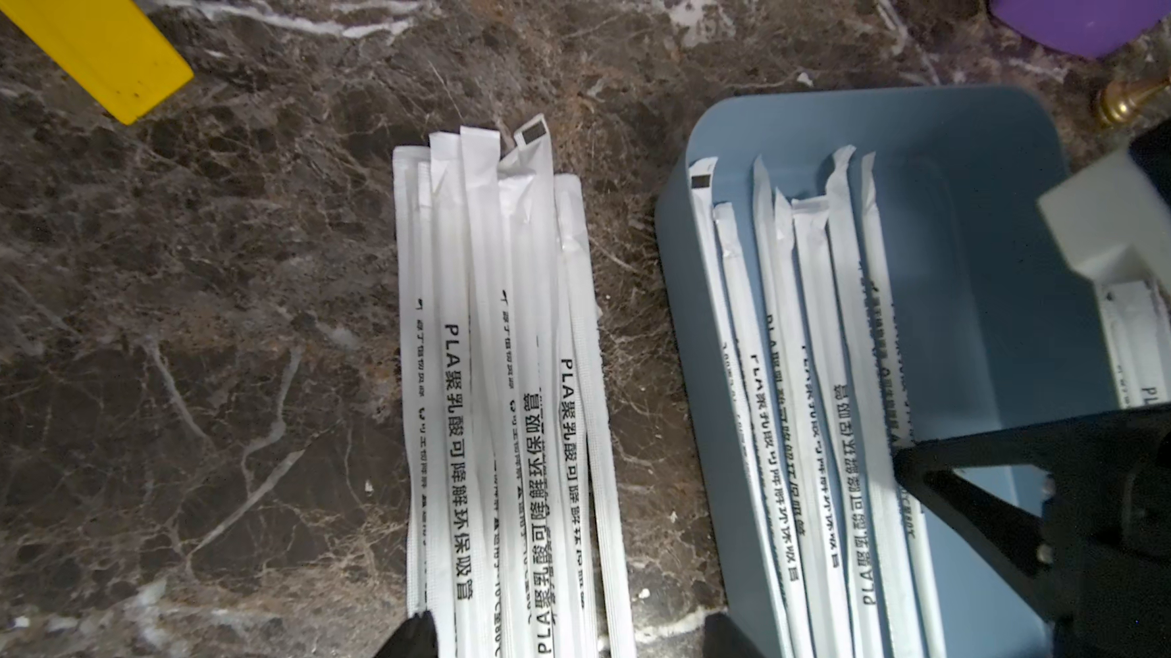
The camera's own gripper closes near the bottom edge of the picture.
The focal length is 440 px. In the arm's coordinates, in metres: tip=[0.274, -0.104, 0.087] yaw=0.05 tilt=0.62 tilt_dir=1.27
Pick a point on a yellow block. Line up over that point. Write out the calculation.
Yellow block: at (98, 37)
Spot straight below the gripper: (515, 552)
Gap right in the picture ≈ -0.135 m
Gap up in the picture ≈ 0.157 m
Picture right, in the arm's axes = (cos(yaw), sin(yaw)) = (cos(0.05), sin(0.05)) = (0.999, 0.050)
Picture up, in the arm's axes = (-sin(yaw), cos(yaw)) = (-0.050, 0.999)
Move = gap right × picture right + gap up × picture up = -0.135 × (0.999, 0.050) + 0.157 × (-0.050, 0.999) = (-0.143, 0.150) m
Target = tip + move = (0.274, -0.104) + (-0.143, 0.150) = (0.131, 0.046) m
Distance to move = √((-0.143)² + 0.150²) = 0.207 m
Lined up before the move (within 0.02 m)? 0.207 ≥ 0.02, so no
